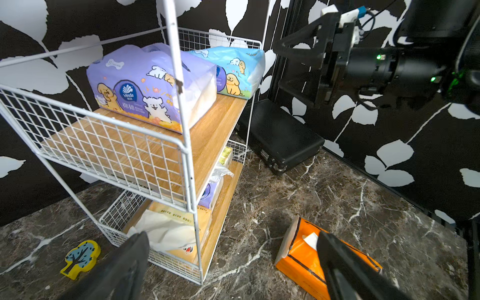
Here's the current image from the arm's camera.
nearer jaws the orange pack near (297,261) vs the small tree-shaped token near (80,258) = the orange pack
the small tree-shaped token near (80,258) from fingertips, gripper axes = left: 28.0 cm; down: 22.1 cm; forward: 12.3 cm
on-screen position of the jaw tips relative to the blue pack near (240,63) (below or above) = below
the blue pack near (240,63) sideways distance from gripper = right: 0.9 cm
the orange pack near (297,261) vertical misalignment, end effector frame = down: 21.5 cm
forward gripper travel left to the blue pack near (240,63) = 24.2 cm
